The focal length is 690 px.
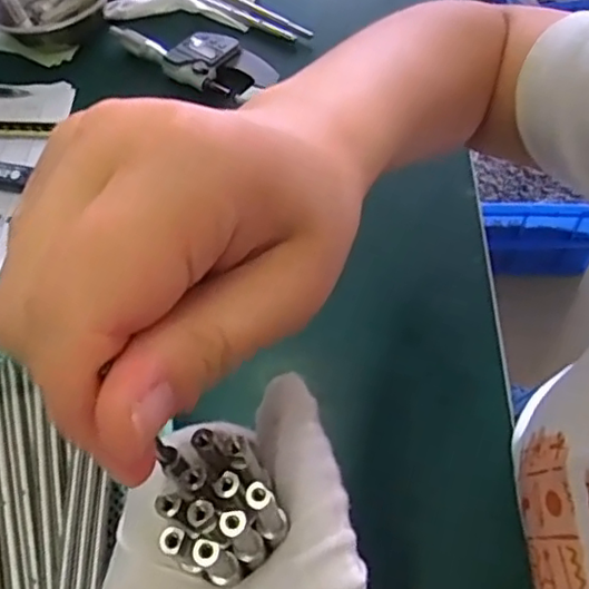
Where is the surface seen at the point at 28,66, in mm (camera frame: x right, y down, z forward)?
(-230, -198, 586)

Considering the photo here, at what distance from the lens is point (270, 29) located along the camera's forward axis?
0.583m

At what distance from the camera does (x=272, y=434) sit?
0.678 ft

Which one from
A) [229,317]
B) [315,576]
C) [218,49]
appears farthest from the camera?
[218,49]

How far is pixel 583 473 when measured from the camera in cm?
27.0

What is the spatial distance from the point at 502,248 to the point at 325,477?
100.1cm

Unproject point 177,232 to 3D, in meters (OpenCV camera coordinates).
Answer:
(-0.022, -0.012, 0.128)

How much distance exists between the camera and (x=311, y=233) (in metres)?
0.155

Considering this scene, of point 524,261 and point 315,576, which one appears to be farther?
point 524,261

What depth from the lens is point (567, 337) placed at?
1350mm

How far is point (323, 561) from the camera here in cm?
19.1

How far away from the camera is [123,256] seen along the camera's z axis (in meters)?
0.124

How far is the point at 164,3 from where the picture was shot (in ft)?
1.974

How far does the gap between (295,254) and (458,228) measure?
36.6 cm

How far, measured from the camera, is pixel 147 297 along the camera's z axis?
0.128m

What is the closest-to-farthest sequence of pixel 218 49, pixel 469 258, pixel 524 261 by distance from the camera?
pixel 469 258 < pixel 218 49 < pixel 524 261

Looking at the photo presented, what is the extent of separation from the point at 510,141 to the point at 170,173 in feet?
0.784

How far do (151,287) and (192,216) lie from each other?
1.5 cm

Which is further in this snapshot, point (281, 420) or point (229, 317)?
point (281, 420)

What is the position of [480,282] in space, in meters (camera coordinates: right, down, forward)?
(0.128, -0.009, 0.476)

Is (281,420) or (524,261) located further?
(524,261)

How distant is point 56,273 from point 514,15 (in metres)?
0.273

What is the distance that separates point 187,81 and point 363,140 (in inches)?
15.63
